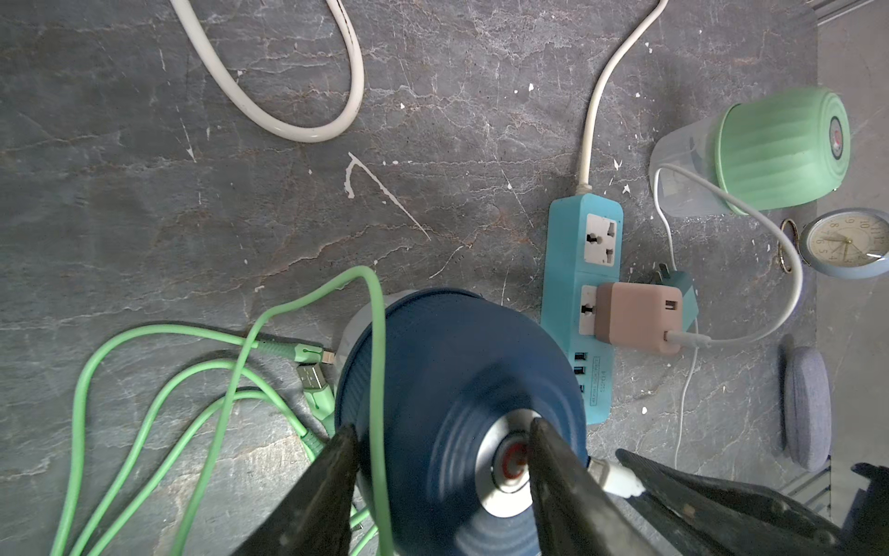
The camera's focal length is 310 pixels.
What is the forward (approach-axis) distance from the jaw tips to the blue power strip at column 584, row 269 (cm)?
13.7
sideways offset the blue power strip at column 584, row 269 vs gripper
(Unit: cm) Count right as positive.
10.2
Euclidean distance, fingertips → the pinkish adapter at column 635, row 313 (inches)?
6.5
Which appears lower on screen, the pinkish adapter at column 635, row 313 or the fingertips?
the fingertips
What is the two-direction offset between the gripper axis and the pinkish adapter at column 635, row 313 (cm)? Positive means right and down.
12.4, 2.9
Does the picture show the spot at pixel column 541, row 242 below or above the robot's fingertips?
above
